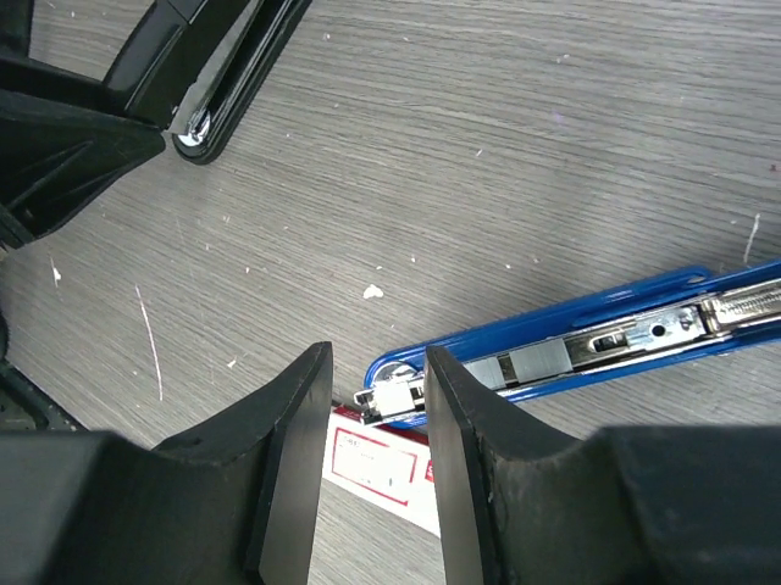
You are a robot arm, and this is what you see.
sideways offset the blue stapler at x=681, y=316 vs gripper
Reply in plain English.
My estimate is 9.9 cm to the right.

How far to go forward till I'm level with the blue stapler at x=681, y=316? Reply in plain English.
It's 1.3 cm.

